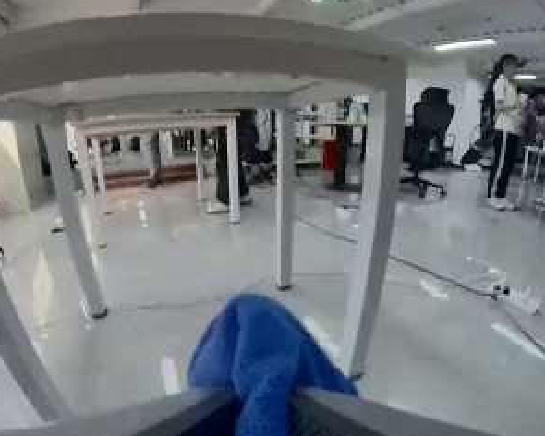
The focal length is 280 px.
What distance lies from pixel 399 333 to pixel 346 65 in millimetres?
794

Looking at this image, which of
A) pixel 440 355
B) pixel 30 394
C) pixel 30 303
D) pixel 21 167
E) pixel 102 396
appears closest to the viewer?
pixel 30 394

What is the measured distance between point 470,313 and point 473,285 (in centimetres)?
24.9

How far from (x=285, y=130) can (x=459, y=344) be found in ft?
2.929

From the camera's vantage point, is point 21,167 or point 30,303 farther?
point 21,167

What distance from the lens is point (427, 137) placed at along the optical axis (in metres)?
2.682

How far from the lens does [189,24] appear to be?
0.311m

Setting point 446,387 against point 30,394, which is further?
point 446,387

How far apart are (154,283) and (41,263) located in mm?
842

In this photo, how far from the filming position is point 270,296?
3.401 ft

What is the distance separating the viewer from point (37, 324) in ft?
2.654

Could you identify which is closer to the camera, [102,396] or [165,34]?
[165,34]

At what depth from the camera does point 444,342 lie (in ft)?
2.498

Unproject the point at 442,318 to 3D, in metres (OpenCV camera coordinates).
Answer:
(0.615, 0.348, 0.877)

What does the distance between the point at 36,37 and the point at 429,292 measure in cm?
133.7

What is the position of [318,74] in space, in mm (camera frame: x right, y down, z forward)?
(71, -220, 408)

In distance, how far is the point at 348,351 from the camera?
62.7 centimetres

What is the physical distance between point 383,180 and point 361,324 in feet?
1.042

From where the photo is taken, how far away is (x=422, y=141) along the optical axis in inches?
106.33

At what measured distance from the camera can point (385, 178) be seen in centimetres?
48.6

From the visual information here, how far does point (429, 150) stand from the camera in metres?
2.754

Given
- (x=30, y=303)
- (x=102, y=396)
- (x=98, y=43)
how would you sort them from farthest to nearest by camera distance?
(x=30, y=303)
(x=102, y=396)
(x=98, y=43)

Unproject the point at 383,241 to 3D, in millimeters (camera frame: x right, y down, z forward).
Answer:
(217, 42, 525)
